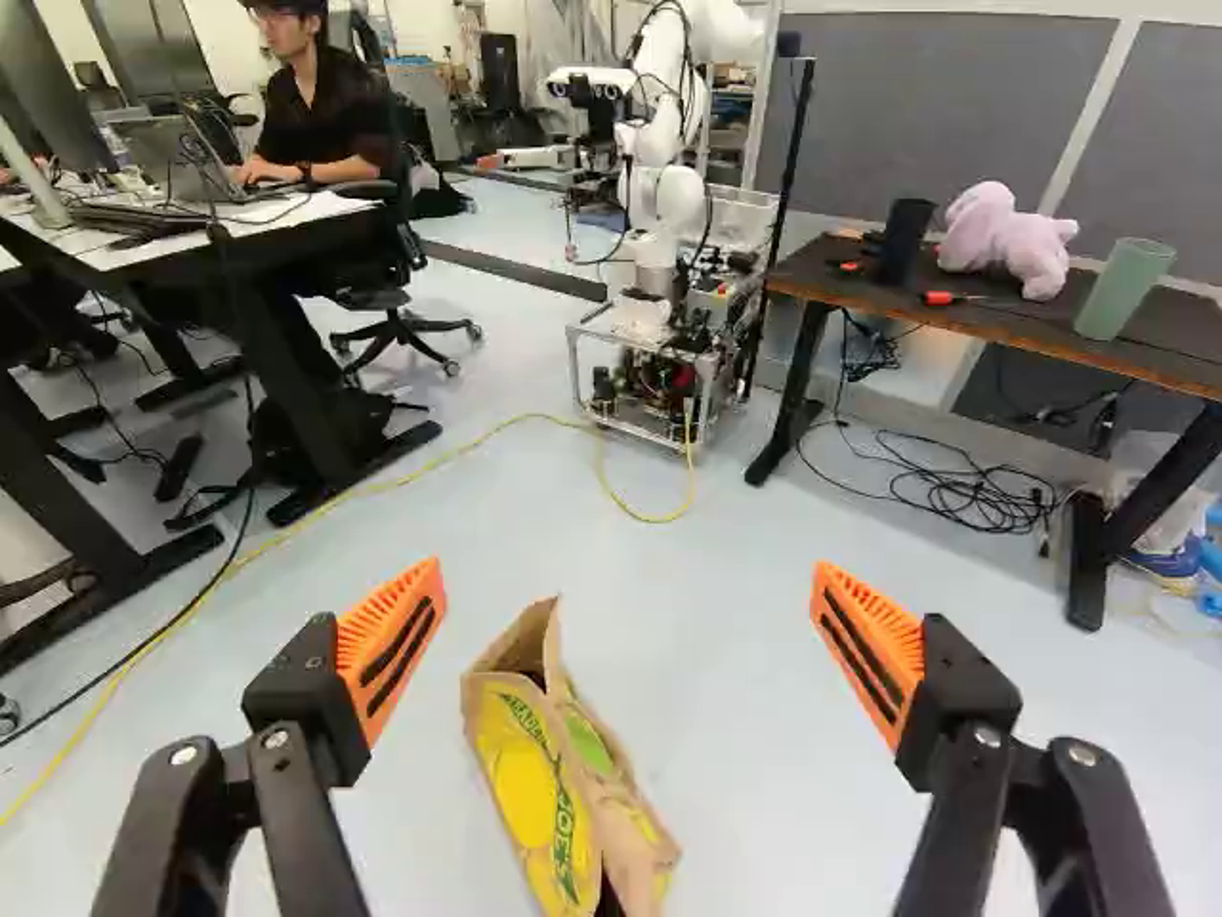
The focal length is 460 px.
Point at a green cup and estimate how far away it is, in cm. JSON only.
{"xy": [1125, 287], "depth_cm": 77.8}
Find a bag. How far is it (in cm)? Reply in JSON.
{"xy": [564, 784], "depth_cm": 64.2}
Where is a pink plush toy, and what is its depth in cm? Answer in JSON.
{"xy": [1011, 237], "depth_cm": 95.8}
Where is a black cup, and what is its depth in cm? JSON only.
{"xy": [907, 241], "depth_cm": 97.3}
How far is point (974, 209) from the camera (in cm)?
97.6
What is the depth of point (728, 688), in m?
0.98
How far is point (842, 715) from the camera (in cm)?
93.6
